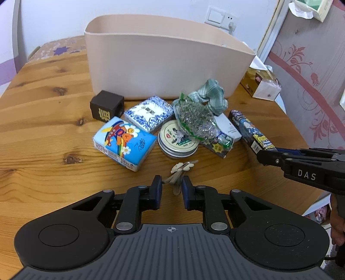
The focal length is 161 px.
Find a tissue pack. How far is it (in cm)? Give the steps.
Pixel: (124, 143)
Edges: (112, 159), (133, 124)
Apparent size = √((133 − 112)² + (159 − 124)²) = 41 px
True size ≈ 5.0 cm
Depth = focal length × true size / apparent size = 161 × 5.0 / 41 = 19.6 cm
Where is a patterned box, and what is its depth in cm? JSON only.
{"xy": [149, 113], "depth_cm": 21.6}
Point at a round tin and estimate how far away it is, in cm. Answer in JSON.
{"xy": [177, 140], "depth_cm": 20.1}
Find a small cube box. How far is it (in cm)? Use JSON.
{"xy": [106, 105], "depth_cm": 19.8}
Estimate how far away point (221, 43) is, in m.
0.33
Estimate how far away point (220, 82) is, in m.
0.26
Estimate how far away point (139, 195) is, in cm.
9.1
